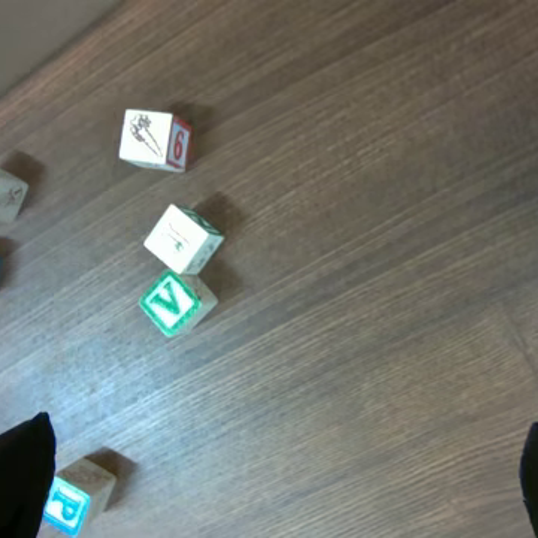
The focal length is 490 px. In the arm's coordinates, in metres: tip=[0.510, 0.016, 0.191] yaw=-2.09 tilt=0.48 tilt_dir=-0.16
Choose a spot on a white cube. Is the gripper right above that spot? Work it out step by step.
White cube: at (154, 136)
Spot straight below the gripper: (349, 333)
Gap right in the image ≈ -0.111 m
Gap up in the image ≈ 0.114 m
Image right, in the arm's axes = (cos(yaw), sin(yaw)) = (cos(-2.09), sin(-2.09)) = (-0.496, -0.868)
Image up, in the arm's axes = (-sin(yaw), cos(yaw)) = (0.868, -0.496)
Move = gap right × image right + gap up × image up = -0.111 × (-0.496, -0.868) + 0.114 × (0.868, -0.496) = (0.154, 0.040) m
Target = tip + move = (0.510, 0.016) + (0.154, 0.040) = (0.664, 0.056) m
Length of the move = √(0.154² + 0.040²) = 0.159 m
Lined up (within 0.02 m)? 0.159 ≥ 0.02, so no
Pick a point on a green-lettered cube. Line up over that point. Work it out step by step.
Green-lettered cube: at (178, 299)
Spot straight below the gripper: (349, 333)
Gap right in the image ≈ -0.096 m
Gap up in the image ≈ 0.020 m
Image right, in the arm's axes = (cos(yaw), sin(yaw)) = (cos(-2.09), sin(-2.09)) = (-0.496, -0.868)
Image up, in the arm's axes = (-sin(yaw), cos(yaw)) = (0.868, -0.496)
Move = gap right × image right + gap up × image up = -0.096 × (-0.496, -0.868) + 0.020 × (0.868, -0.496) = (0.065, 0.073) m
Target = tip + move = (0.510, 0.016) + (0.065, 0.073) = (0.575, 0.089) m
Length of the move = √(0.065² + 0.073²) = 0.098 m
Already lined up (within 0.02 m)? 0.098 ≥ 0.02, so no
